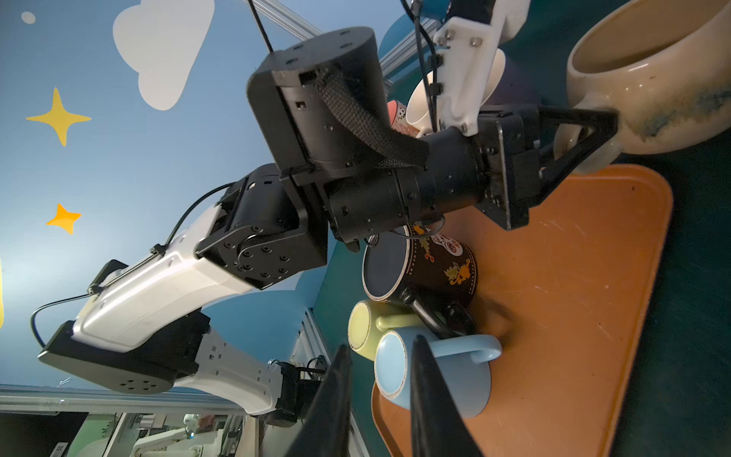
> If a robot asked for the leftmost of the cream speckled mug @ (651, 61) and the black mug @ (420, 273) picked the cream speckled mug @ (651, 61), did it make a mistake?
Yes
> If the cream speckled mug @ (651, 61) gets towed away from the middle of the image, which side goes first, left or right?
Right
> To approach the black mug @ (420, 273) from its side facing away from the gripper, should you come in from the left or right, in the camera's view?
Right
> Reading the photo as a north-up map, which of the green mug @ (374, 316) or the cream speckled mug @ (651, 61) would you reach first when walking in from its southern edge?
The green mug
